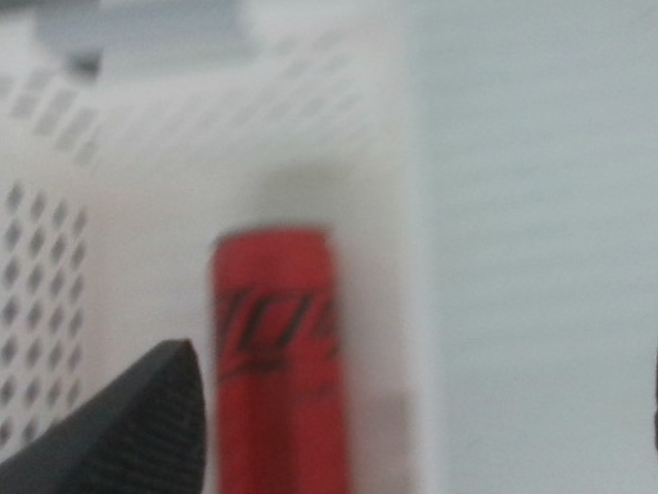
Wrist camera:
Q1. Would moving the gripper 56 millimeters in its pointing direction leave it still before the can near (283, 446)? Write 1 for yes and 0 for no.
A1. 1

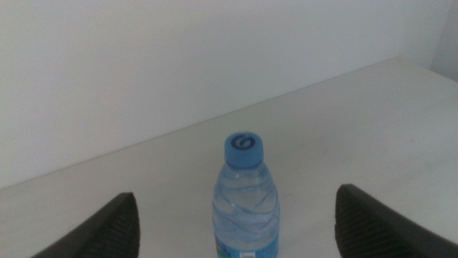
Q2. Would moving the gripper 60 millimeters in its pointing direction leave it still before the bottle near (245, 196)? Write 1 for yes and 0 for no.
A2. 1

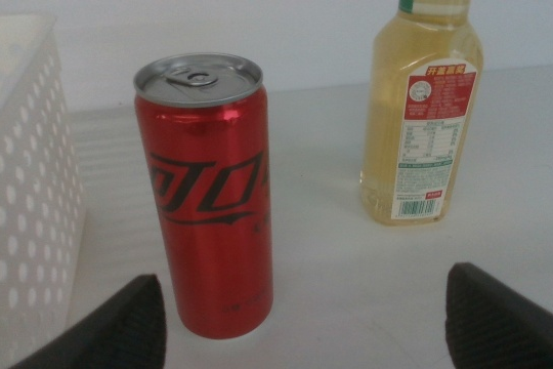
Q3. Would moving the gripper 40 millimeters in its pointing direction leave it still before the can near (201, 90)? Write 1 for yes and 0 for no.
A3. 1

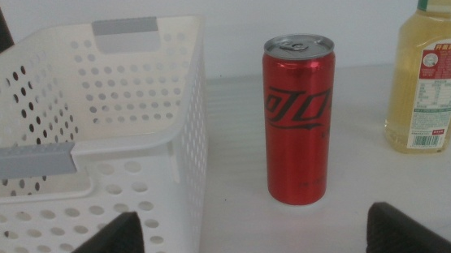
Q4. Would moving the gripper 65 millimeters in its pointing direction leave it still before the can near (298, 57)? Write 1 for yes and 0 for no.
A4. 1

